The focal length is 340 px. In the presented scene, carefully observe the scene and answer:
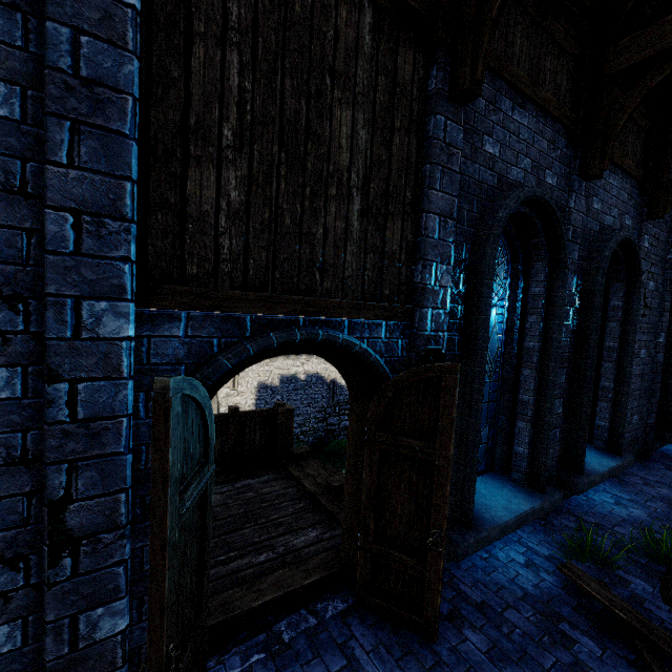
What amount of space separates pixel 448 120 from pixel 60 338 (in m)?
3.85

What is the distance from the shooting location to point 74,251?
1.91 metres

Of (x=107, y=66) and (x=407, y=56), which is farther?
(x=407, y=56)

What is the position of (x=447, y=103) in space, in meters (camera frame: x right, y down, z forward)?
(1.14, -2.37, 3.43)

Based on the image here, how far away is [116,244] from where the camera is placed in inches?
79.4

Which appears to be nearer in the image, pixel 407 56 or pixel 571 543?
pixel 407 56

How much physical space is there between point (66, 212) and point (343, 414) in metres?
28.9

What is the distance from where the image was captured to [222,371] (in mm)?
2467

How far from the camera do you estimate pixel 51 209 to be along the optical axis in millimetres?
1848

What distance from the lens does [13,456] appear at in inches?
74.8

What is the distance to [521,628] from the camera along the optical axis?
339cm

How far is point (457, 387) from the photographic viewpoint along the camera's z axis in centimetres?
300

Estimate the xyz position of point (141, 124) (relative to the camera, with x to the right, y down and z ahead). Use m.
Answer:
(-1.25, -1.35, 2.15)

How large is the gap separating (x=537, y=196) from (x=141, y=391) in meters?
4.71

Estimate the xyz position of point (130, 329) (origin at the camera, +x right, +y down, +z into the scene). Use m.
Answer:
(-1.29, -0.04, 2.11)

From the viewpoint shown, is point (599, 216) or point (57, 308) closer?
point (57, 308)

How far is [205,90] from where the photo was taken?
233 centimetres

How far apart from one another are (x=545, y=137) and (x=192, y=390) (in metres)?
5.44

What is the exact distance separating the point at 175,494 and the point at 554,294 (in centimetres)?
513

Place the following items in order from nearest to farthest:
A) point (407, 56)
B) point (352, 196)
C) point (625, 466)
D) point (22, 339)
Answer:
point (22, 339) < point (352, 196) < point (407, 56) < point (625, 466)

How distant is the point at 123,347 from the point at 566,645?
4.73 m

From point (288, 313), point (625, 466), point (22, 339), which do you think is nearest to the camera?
point (22, 339)

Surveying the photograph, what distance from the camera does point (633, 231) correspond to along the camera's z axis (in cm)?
659
